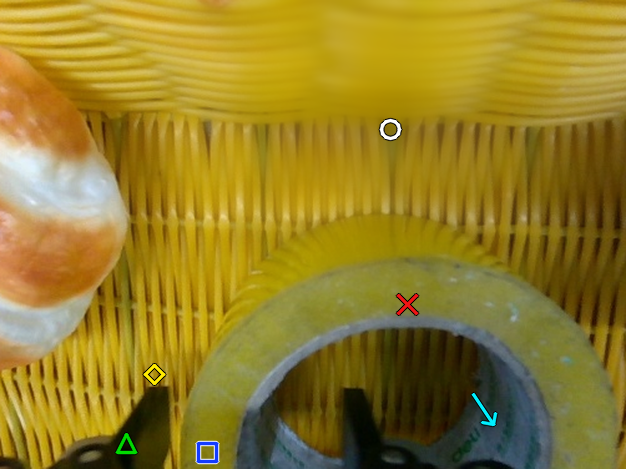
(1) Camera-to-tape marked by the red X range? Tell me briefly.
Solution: Roughly 112mm from the viewpoint.
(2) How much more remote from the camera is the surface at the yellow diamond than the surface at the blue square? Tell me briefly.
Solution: 48mm behind.
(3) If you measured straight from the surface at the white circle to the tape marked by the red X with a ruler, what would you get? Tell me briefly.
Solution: Approximately 64mm.
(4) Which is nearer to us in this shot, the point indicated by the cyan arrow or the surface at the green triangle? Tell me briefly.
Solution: Going with the surface at the green triangle.
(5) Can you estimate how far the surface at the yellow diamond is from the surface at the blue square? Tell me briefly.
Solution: Around 57mm.
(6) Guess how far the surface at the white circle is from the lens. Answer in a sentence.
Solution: The camera is 153mm from the surface at the white circle.
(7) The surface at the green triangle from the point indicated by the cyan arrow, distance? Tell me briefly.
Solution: Around 109mm, point to point.
